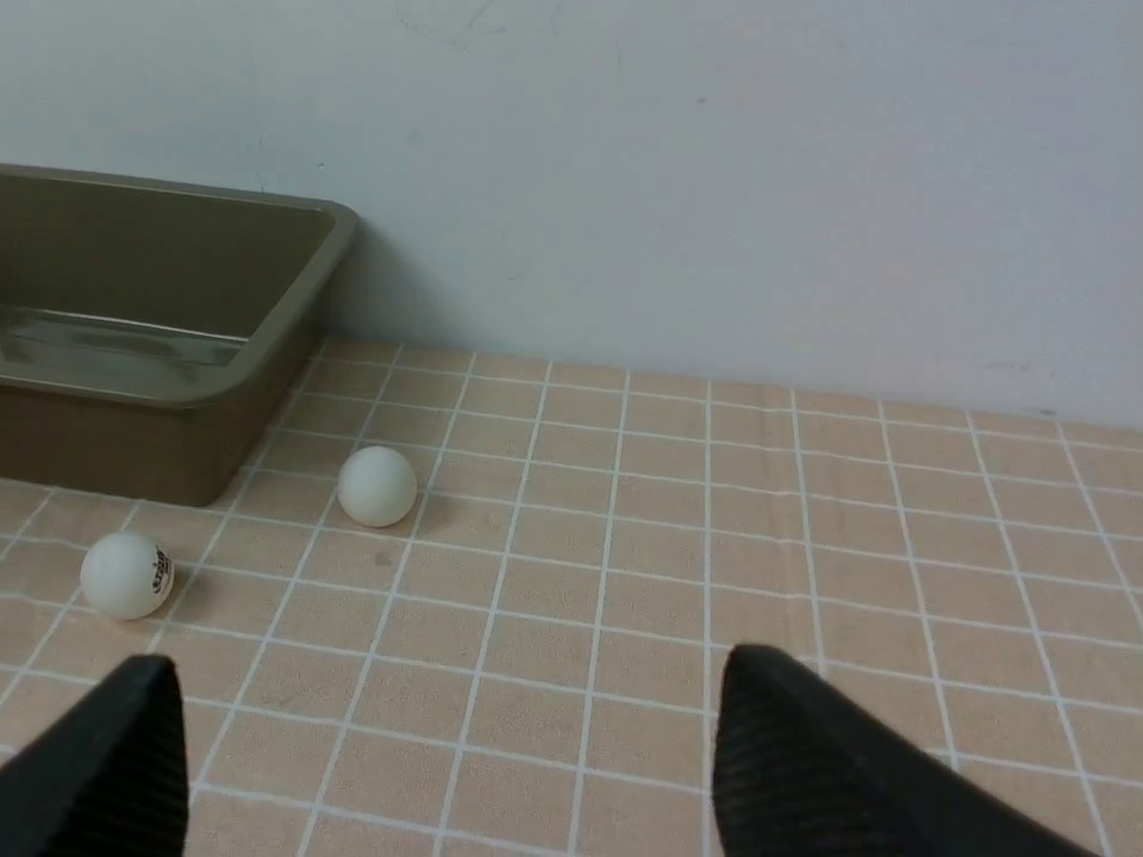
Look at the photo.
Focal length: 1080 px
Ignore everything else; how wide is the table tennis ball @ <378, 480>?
roughly 39 mm

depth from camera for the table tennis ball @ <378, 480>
The depth is 522 mm.

